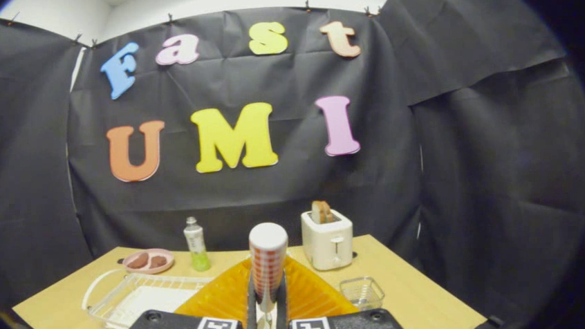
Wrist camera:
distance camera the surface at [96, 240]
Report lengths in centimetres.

71.1 centimeters

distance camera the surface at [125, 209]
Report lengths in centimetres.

77.0 centimeters

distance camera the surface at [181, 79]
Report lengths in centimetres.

84.9 centimeters

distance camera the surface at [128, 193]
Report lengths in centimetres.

77.9 centimeters

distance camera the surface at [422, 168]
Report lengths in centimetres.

98.1 centimeters

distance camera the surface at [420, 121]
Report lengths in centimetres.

94.6 centimeters

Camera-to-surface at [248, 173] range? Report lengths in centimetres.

89.4 centimeters

